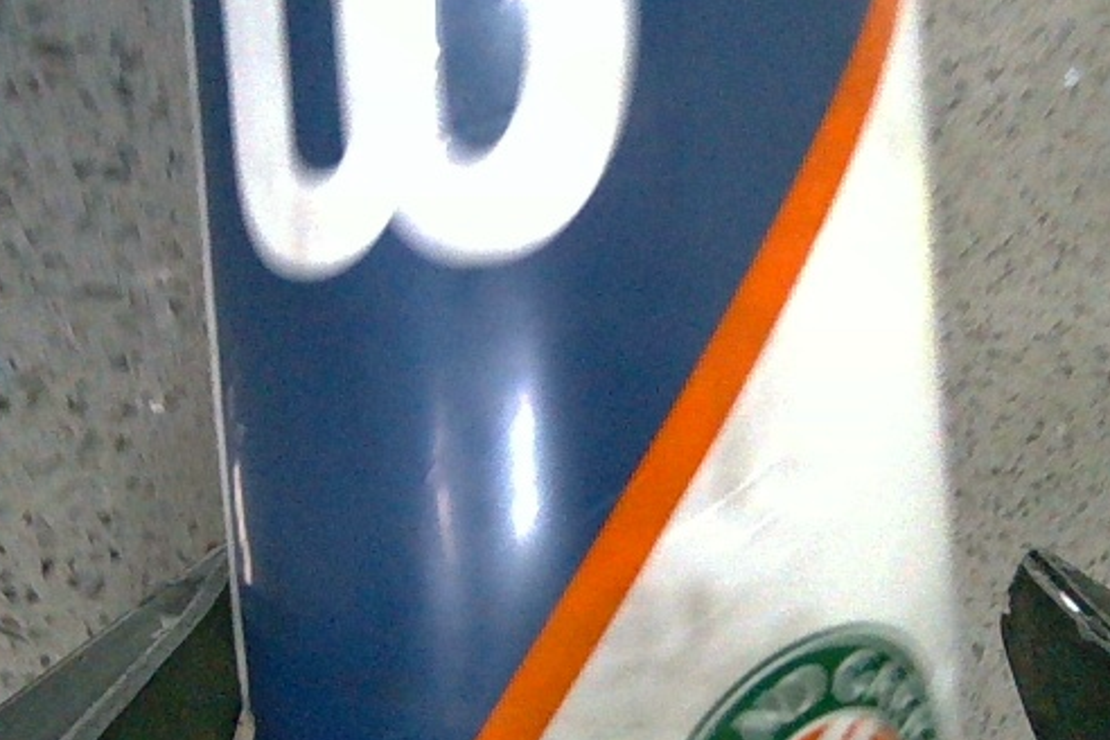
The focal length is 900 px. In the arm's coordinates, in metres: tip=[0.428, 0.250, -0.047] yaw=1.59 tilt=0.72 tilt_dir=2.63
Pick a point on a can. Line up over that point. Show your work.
Can: at (560, 131)
Going straight down, the gripper lands at: (615, 571)
Offset right in the picture ~ -0.022 m
Offset up in the picture ~ 0.036 m
Picture right, in the arm's axes = (cos(yaw), sin(yaw)) = (cos(1.59), sin(1.59)) = (-0.019, 1.000)
Picture up, in the arm's axes = (-sin(yaw), cos(yaw)) = (-1.000, -0.019)
Move = offset right * picture right + offset up * picture up = -0.022 * (-0.019, 1.000) + 0.036 * (-1.000, -0.019) = (-0.036, -0.023) m
Target = tip + move = (0.428, 0.250) + (-0.036, -0.023) = (0.392, 0.227) m
Length of the move = sqrt((-0.036)**2 + (-0.023)**2) = 0.043 m
Already lined up (within 0.02 m)? 0.043 >= 0.02, so no
